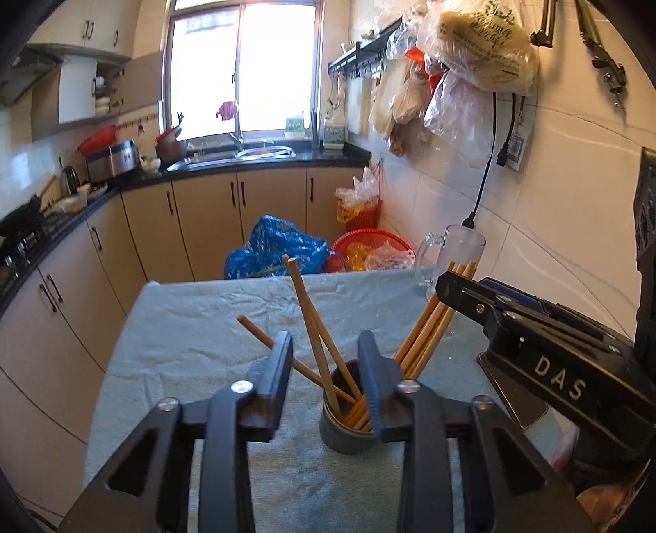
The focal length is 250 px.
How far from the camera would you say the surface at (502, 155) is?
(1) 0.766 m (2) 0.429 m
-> 2
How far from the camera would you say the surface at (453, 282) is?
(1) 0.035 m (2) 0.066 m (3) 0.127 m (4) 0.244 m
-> 3
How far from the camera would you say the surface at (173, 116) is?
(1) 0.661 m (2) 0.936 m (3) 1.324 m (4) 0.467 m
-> 3
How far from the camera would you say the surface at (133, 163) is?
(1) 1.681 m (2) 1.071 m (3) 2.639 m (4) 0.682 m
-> 2
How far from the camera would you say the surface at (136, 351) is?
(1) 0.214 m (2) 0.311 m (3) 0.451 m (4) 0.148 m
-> 2
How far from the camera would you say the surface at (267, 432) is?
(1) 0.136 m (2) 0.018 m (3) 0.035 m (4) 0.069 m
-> 4
